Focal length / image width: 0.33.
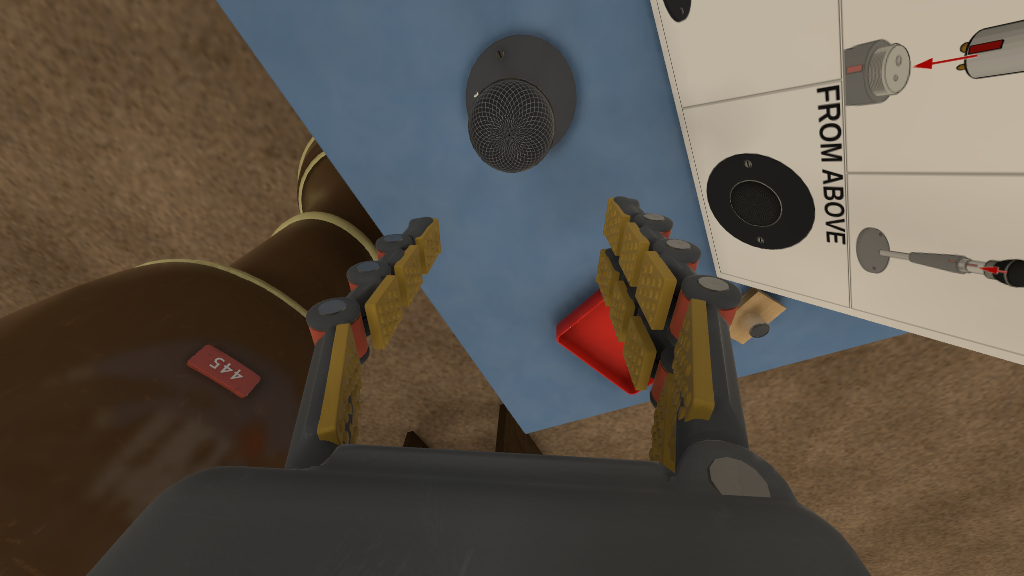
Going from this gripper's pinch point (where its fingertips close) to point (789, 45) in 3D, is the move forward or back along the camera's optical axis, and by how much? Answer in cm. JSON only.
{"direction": "forward", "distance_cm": 8.7}

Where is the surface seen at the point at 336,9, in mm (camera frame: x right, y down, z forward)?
(-162, -256, 339)

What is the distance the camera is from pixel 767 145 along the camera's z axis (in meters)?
0.308

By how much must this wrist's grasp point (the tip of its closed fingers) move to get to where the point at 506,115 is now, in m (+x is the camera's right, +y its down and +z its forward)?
(-0.006, -0.078, 0.032)

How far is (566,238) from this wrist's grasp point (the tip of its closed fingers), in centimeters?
28.9

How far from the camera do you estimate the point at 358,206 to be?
33.22 inches

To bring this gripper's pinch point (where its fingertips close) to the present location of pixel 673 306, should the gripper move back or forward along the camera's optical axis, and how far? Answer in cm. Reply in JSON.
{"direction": "back", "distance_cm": 5.4}

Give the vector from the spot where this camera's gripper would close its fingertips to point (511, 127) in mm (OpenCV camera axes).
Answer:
(-4, -72, 34)

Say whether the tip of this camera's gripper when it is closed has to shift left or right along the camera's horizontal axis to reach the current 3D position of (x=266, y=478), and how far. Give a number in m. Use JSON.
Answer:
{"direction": "left", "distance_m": 0.036}

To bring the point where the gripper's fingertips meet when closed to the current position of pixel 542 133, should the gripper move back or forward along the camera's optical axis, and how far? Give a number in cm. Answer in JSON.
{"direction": "forward", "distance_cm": 4.2}

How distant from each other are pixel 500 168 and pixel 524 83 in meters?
0.048

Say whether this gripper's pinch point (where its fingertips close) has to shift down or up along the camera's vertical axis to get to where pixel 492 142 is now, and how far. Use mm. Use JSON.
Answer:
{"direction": "up", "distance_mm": 66}

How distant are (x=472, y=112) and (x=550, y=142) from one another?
0.049 meters

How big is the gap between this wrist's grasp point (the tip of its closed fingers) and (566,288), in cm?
32.4

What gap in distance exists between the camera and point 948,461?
1.835 meters

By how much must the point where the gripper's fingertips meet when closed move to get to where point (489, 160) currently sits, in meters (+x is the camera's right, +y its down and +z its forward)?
(-0.017, -0.061, 0.053)

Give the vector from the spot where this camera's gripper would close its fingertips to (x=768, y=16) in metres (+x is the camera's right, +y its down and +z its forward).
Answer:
(0.175, -0.172, 0.087)

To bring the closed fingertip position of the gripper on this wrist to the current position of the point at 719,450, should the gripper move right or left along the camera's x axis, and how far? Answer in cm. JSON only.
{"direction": "right", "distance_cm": 2.8}

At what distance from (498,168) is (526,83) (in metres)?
0.049

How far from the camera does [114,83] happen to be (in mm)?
1120
